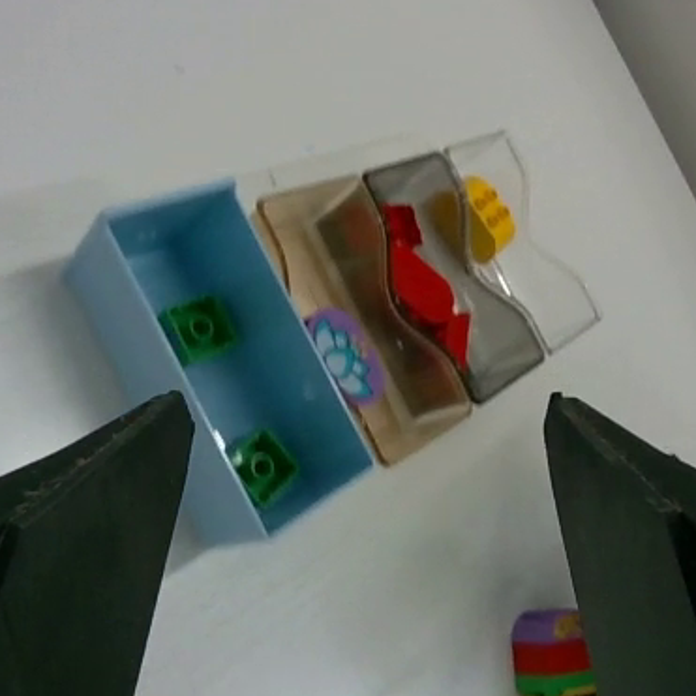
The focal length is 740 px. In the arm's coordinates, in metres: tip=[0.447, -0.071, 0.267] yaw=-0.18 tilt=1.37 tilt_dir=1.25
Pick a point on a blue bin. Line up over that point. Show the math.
Blue bin: pixel (158, 254)
Spot straight below the gripper: (67, 561)
Gap right in the image ≈ 0.017 m
Gap up in the image ≈ 0.167 m
Image right, in the arm's axes = (cos(yaw), sin(yaw)) = (cos(-0.18), sin(-0.18)) = (0.984, -0.179)
Image up, in the arm's axes = (-sin(yaw), cos(yaw)) = (0.179, 0.984)
Move = gap right × image right + gap up × image up = 0.017 × (0.984, -0.179) + 0.167 × (0.179, 0.984) = (0.047, 0.161) m
Goal = tip + move = (0.447, -0.071) + (0.047, 0.161) = (0.494, 0.090) m
Distance to move = √(0.047² + 0.161²) = 0.168 m
Already lined up (within 0.02 m)? 0.168 ≥ 0.02, so no
